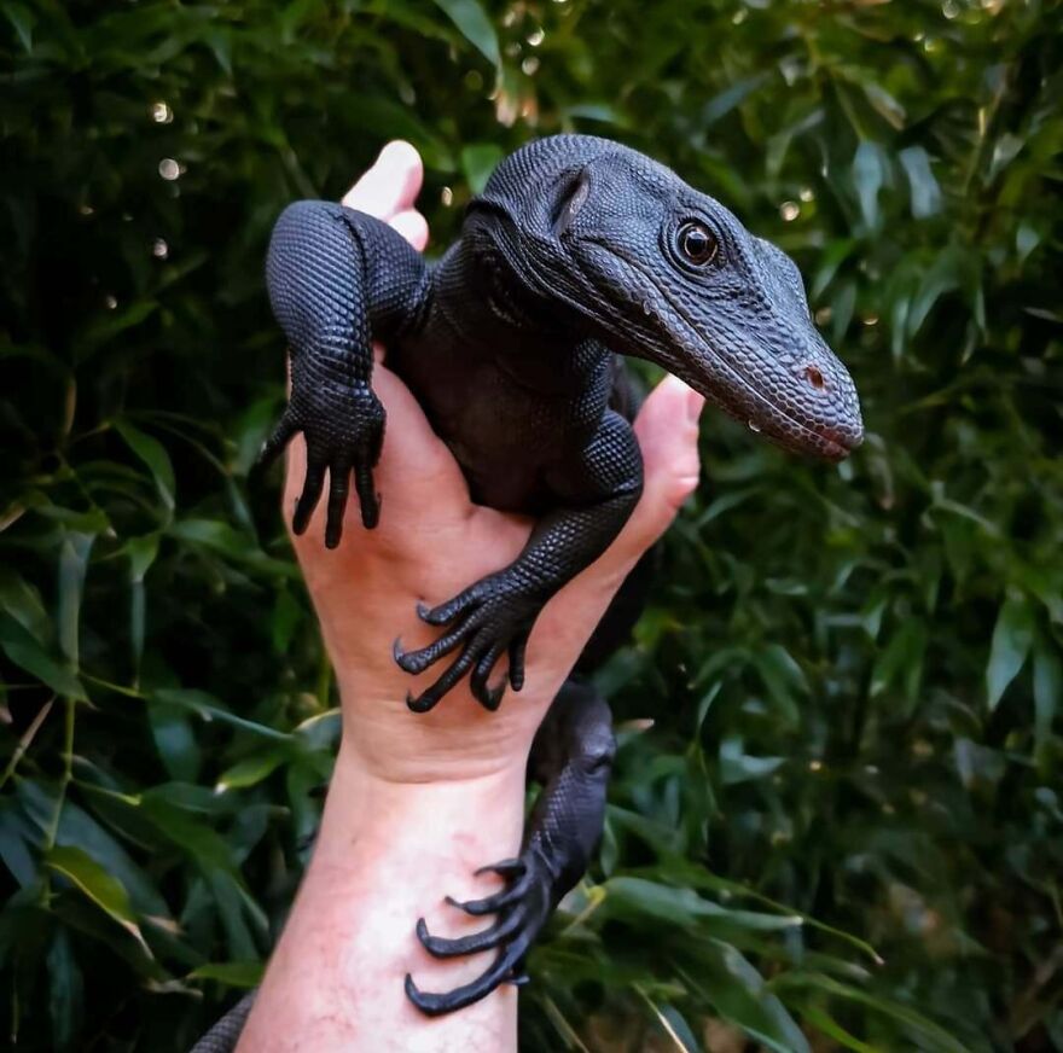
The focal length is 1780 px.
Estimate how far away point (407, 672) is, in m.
0.487
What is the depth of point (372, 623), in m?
0.494
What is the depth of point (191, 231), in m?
0.667
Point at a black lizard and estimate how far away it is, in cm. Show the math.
Pixel: (542, 419)
Edges: (476, 999), (567, 135)
Apparent size = sqrt((567 - 476)^2 + (999 - 135)^2) = 869 px
Real size: about 23.0 cm
Depth = focal length * real size / apparent size = 1780 * 23.0 / 869 = 47.1 cm
